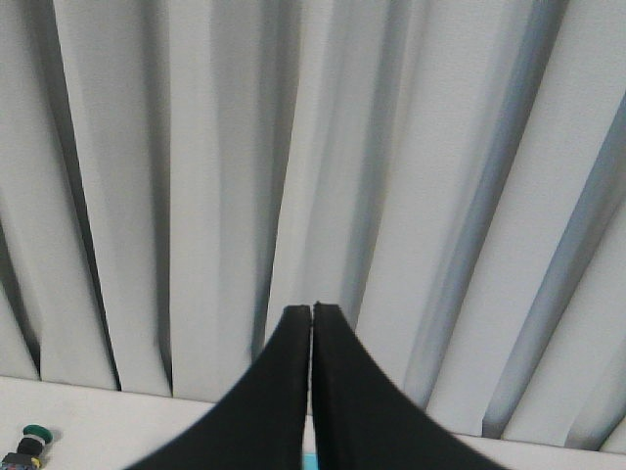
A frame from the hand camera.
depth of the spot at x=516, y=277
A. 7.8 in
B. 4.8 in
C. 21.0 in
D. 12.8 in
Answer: C
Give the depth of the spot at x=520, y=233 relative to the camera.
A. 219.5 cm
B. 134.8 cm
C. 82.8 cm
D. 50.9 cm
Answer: D
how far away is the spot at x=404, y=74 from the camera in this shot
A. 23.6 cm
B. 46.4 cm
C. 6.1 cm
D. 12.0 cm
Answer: B
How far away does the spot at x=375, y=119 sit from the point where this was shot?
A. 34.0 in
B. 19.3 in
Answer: B
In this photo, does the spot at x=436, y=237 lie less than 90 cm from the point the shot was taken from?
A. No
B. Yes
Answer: B
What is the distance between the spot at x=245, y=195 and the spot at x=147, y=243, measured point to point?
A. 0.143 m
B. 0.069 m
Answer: A
